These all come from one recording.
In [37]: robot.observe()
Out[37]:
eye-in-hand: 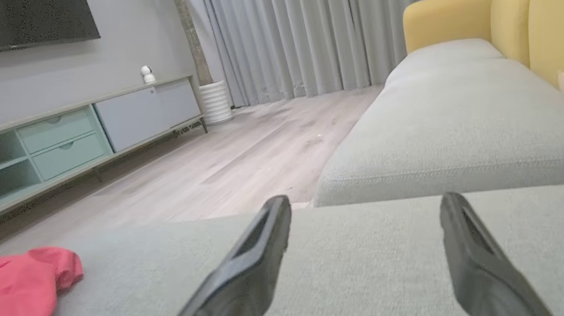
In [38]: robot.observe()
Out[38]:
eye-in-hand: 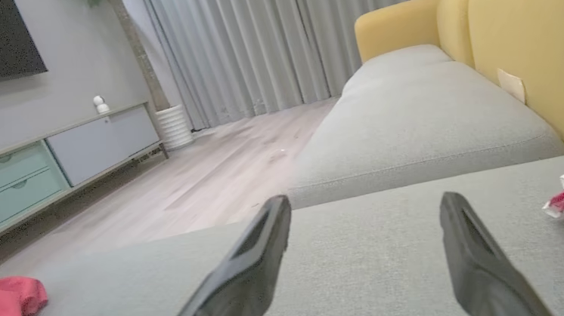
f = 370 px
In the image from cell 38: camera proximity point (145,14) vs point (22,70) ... point (22,70)
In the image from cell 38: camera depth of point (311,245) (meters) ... 0.4
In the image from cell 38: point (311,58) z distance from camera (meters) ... 3.9
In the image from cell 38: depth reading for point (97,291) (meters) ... 0.5
